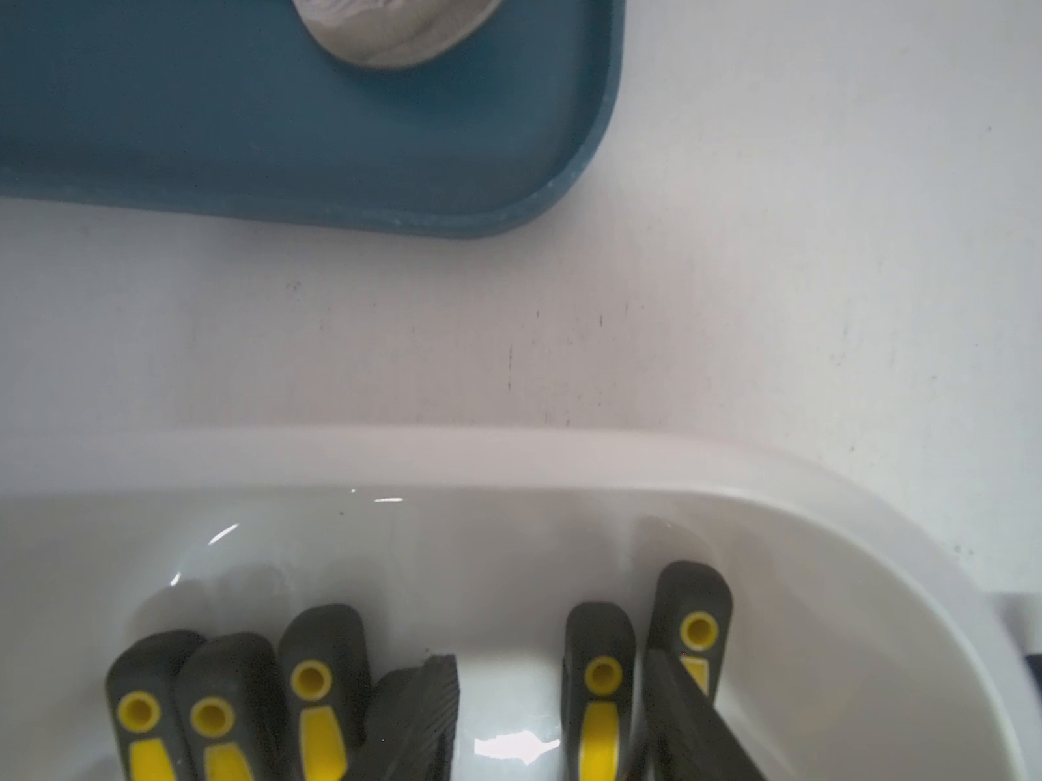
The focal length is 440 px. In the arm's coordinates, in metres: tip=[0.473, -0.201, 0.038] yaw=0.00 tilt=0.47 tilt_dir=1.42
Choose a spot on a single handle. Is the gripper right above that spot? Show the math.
Single handle: pixel (600, 676)
Going straight down, the gripper lands at: (514, 620)
Offset right in the picture ≈ 0.017 m
Offset up in the picture ≈ -0.003 m
Picture right, in the arm's axes = (cos(yaw), sin(yaw)) = (cos(0.00), sin(0.00)) = (1.000, 0.000)
Picture up, in the arm's axes = (-sin(yaw), cos(yaw)) = (0.000, 1.000)
Move = offset right × picture right + offset up × picture up = 0.017 × (1.000, 0.000) + (-0.003) × (0.000, 1.000) = (0.017, -0.003) m
Target = tip + move = (0.473, -0.201) + (0.017, -0.003) = (0.490, -0.204) m
Distance to move = √(0.017² + (-0.003)²) = 0.017 m
Lined up (within 0.02 m)? 0.017 < 0.02, so yes
